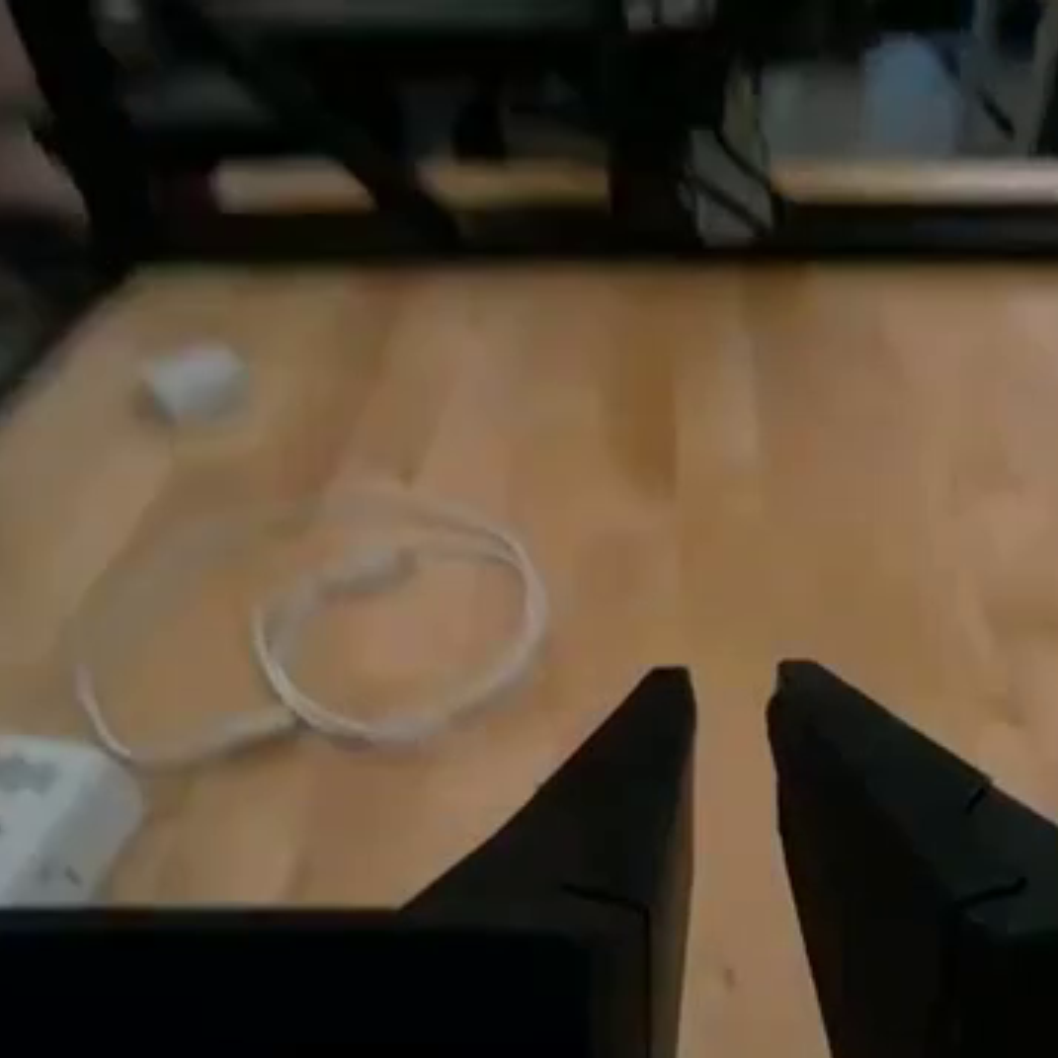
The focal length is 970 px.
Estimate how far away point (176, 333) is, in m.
0.580
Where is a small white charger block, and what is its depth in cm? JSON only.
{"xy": [191, 380], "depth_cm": 50.9}
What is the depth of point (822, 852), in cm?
8.5
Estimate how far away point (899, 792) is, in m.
0.074
